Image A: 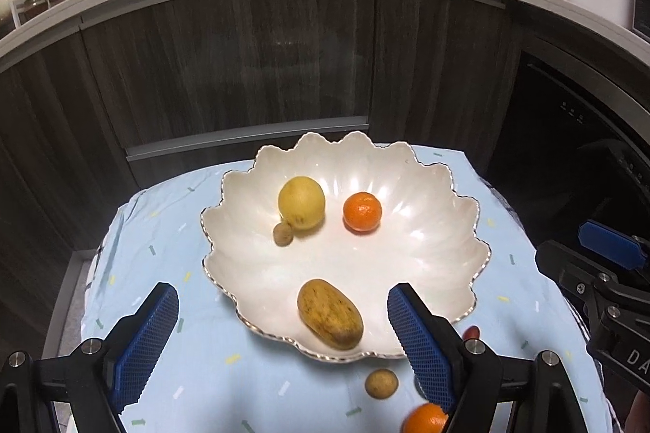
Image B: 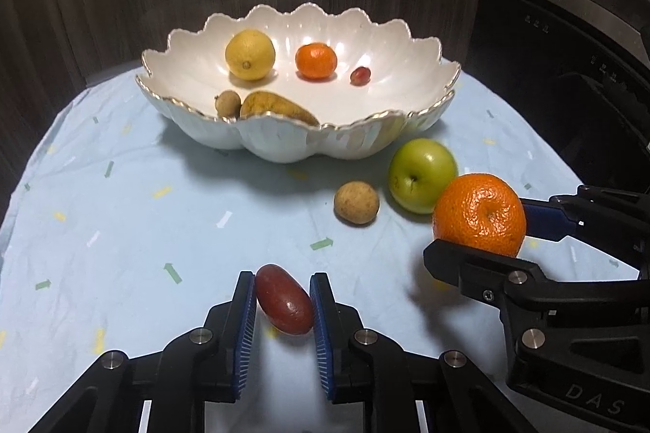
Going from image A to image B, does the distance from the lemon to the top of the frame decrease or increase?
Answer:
decrease
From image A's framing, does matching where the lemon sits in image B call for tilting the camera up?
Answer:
no
